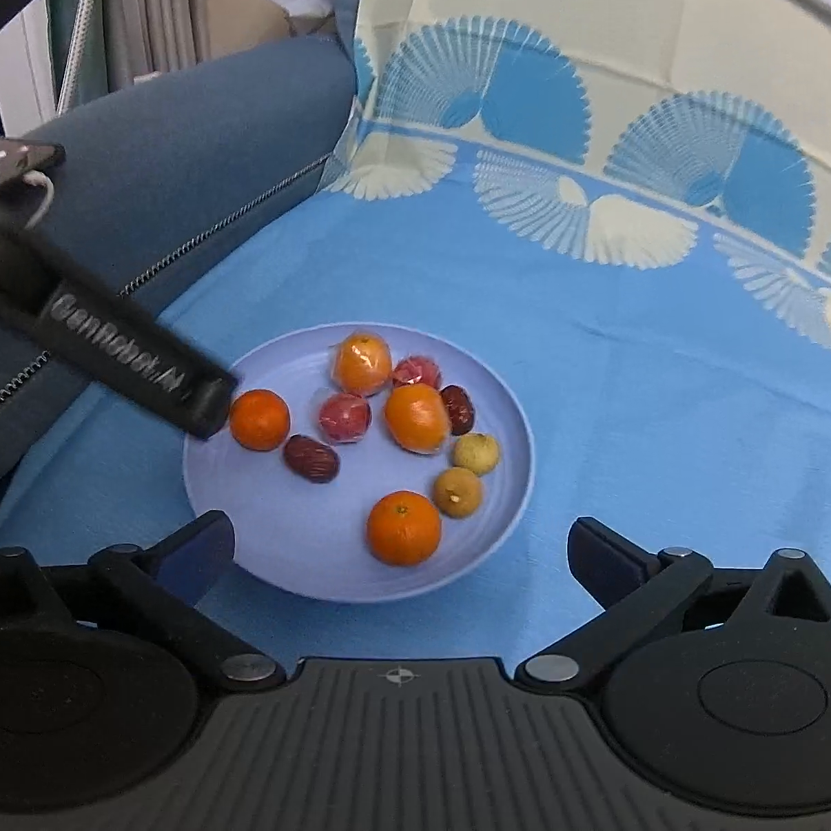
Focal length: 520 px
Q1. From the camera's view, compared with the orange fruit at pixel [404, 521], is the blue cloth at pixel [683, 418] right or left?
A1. right

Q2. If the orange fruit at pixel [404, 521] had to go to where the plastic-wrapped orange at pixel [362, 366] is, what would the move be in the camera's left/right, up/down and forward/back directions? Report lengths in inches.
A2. left 1.0; up 3.1; forward 2.8

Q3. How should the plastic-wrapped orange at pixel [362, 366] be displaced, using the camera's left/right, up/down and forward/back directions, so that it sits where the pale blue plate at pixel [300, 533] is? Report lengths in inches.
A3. left 1.2; down 3.6; back 2.0

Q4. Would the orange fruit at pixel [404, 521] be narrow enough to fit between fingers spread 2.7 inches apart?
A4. Yes

